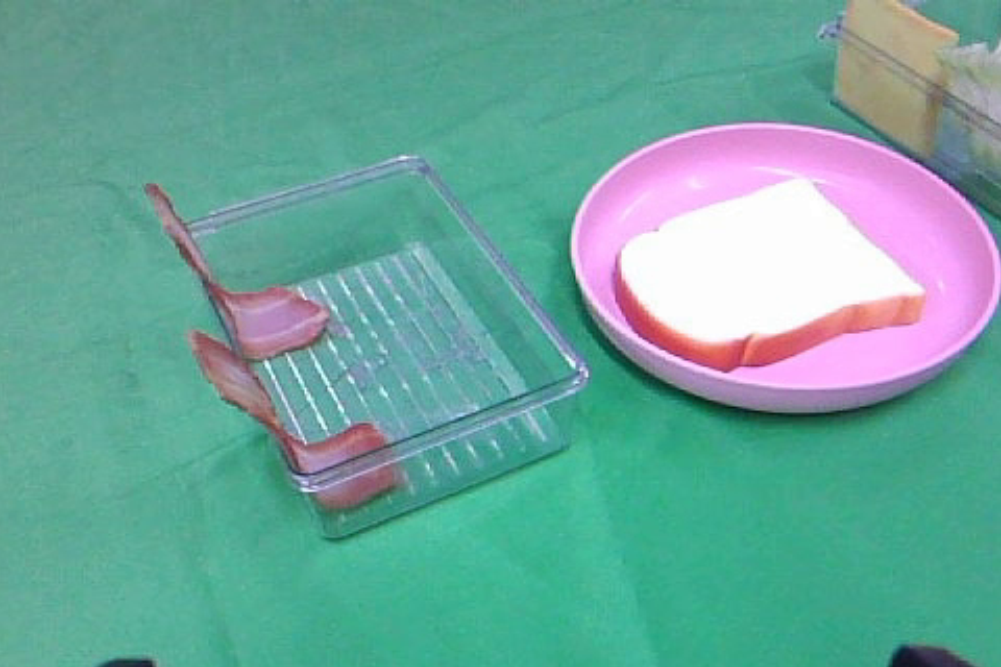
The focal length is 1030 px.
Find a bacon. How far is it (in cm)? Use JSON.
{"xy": [226, 369], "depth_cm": 39.6}
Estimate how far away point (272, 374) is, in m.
0.509
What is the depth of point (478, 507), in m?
0.453
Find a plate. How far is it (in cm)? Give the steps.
Position in the image: (908, 209)
Edges: (574, 267), (999, 267)
Apparent span = 999 − 574 = 425 px
Physical span ≈ 20.7 cm
Depth = focal length × physical span ÷ apparent span = 1030 × 20.7 ÷ 425 = 50.2 cm
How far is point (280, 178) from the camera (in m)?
0.621
